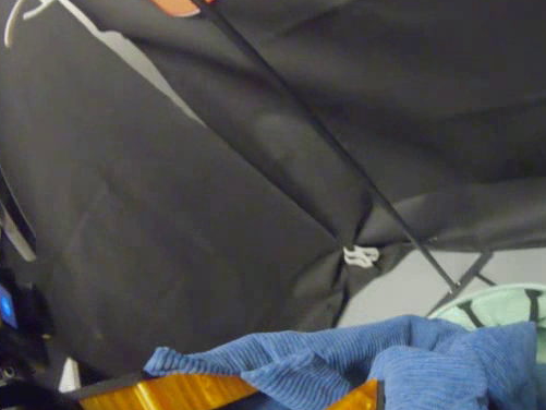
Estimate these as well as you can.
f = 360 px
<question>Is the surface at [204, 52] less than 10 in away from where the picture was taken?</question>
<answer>No</answer>
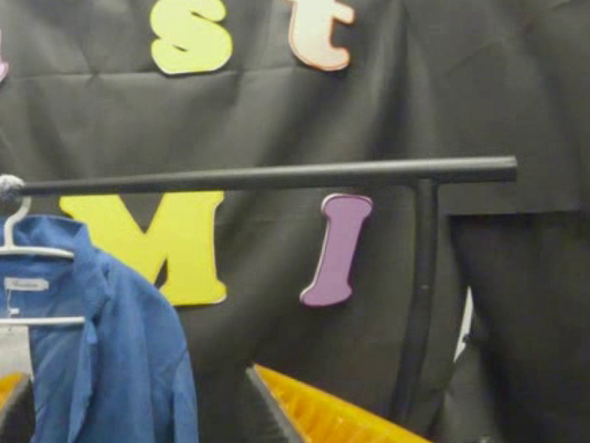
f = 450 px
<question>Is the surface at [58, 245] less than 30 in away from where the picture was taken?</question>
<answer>Yes</answer>
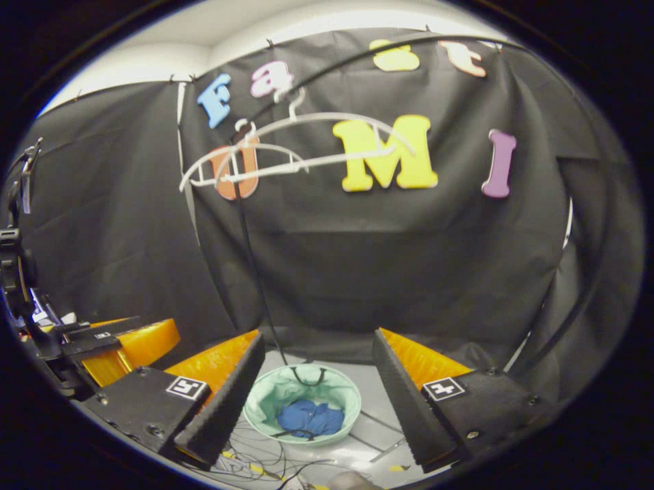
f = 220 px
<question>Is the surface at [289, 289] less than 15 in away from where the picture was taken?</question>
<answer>No</answer>
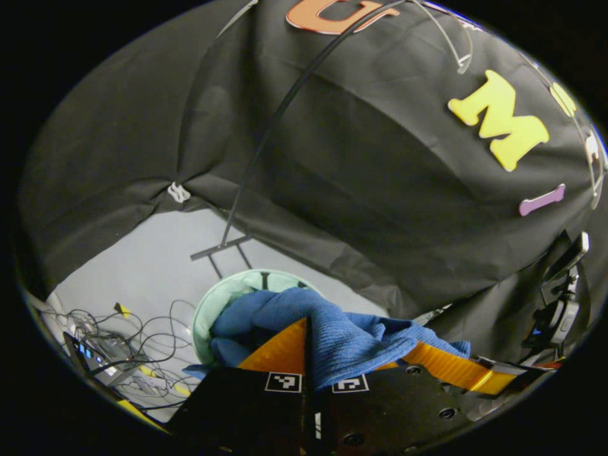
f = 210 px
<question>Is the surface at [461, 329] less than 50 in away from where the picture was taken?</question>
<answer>Yes</answer>
